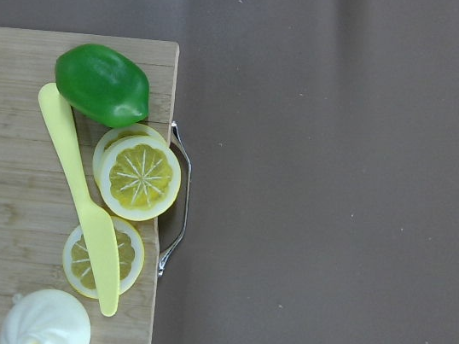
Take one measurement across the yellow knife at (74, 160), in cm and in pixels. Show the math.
Real span: about 16.9 cm
Opposite edges: (52, 83), (117, 304)
Apparent span = sqrt((117 - 52)^2 + (304 - 83)^2) = 230 px
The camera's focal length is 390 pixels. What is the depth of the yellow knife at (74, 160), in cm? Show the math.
Distance from the camera = focal length * real span / apparent span = 390 * 16.9 / 230 = 28.7 cm
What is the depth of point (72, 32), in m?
0.31
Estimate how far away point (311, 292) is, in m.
0.30
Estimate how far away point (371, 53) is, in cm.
32.1
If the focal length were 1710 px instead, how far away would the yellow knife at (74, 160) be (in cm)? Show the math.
Distance from the camera = focal length * real span / apparent span = 1710 * 16.9 / 230 = 125.6 cm
